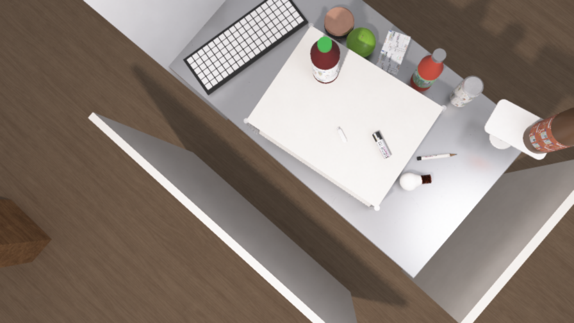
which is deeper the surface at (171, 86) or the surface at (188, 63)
The surface at (171, 86).

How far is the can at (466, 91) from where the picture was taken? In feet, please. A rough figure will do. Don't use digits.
Four feet.

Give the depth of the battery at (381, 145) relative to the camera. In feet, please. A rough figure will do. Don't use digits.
Four feet.

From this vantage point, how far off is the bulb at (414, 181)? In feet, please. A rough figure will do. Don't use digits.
Four feet.

